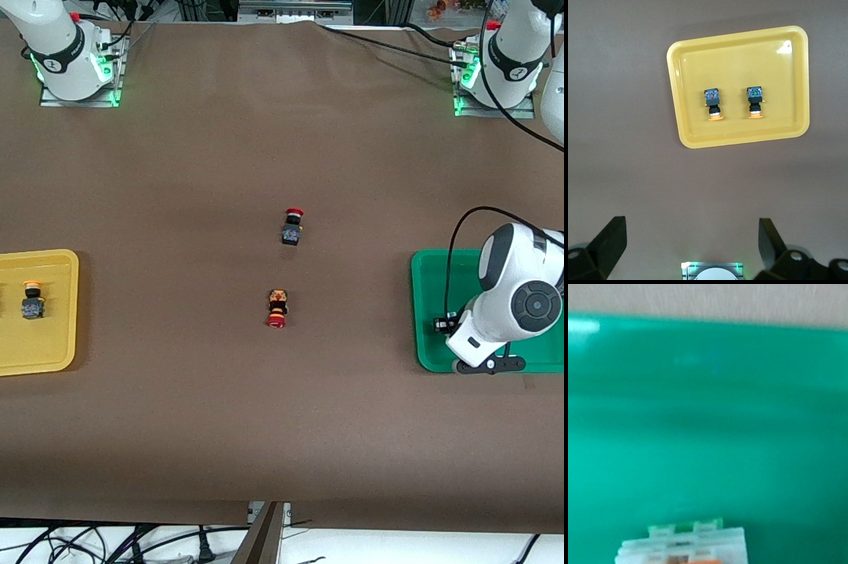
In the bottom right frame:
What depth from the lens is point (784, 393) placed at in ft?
0.469

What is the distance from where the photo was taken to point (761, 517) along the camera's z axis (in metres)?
0.161

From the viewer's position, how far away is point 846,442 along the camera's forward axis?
0.154 metres

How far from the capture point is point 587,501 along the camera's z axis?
16.3cm

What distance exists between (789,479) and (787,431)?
0.016 m

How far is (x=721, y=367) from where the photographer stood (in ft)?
0.427

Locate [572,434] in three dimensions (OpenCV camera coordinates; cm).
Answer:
(-4.2, 0.4, 15.8)

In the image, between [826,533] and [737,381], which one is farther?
[826,533]

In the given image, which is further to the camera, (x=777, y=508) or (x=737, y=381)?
(x=777, y=508)

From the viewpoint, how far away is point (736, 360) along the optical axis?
0.129 metres

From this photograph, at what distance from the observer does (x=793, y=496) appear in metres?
0.159

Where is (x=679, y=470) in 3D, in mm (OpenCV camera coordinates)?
(-9, 15, 159)

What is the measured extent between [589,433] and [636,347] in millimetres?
40

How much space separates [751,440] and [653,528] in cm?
4.2

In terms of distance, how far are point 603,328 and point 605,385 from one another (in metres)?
0.024

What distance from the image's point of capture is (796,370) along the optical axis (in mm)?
129

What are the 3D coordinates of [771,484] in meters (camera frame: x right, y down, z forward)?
(0.020, 0.019, 0.158)

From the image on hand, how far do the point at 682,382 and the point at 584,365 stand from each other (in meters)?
0.026

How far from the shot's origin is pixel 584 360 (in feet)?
0.438
